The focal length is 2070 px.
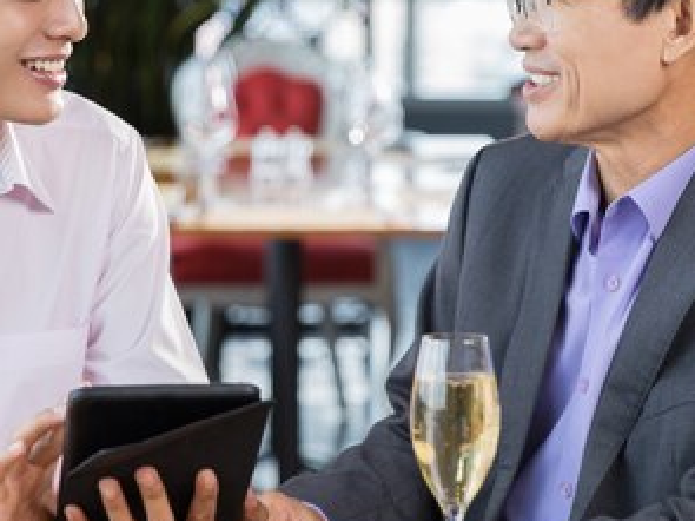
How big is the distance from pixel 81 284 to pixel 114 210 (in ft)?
0.31

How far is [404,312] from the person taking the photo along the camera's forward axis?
7.63m

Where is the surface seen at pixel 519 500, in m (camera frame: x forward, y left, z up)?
(2.05, -0.17, -0.24)

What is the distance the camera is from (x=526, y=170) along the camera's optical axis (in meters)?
2.18

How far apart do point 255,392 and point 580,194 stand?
1.84ft

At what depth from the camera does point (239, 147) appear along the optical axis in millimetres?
5480

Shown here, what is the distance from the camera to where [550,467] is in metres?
2.04

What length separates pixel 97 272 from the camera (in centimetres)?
223

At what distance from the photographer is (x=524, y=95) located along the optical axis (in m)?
2.01

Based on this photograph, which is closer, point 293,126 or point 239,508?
point 239,508

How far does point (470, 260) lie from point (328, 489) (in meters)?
0.29

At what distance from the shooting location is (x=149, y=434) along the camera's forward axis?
5.30 feet

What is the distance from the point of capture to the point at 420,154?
5242mm

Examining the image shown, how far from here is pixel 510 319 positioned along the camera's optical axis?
2101 mm

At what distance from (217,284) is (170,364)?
10.8 feet

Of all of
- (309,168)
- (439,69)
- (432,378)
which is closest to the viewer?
(432,378)

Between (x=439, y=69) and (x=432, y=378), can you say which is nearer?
(x=432, y=378)

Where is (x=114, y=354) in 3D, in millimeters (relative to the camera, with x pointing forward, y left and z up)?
(2235, 253, -102)

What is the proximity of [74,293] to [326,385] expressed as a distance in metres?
4.50

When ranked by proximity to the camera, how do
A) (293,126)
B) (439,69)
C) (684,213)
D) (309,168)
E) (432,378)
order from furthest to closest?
(439,69) → (293,126) → (309,168) → (684,213) → (432,378)

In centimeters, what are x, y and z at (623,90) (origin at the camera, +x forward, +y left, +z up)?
(201, -26, 16)

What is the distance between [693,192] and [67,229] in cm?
67

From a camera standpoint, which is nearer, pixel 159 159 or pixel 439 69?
pixel 159 159
